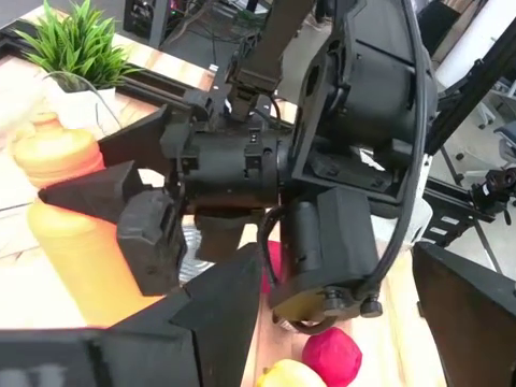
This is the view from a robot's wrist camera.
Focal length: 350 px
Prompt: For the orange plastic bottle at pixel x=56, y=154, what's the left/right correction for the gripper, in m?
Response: 0.141 meters to the left, more or less.

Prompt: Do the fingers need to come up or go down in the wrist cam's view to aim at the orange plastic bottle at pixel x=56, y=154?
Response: Up, as the camera sees it.

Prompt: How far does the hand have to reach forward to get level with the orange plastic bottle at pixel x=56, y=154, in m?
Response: 0.077 meters in the pointing direction.

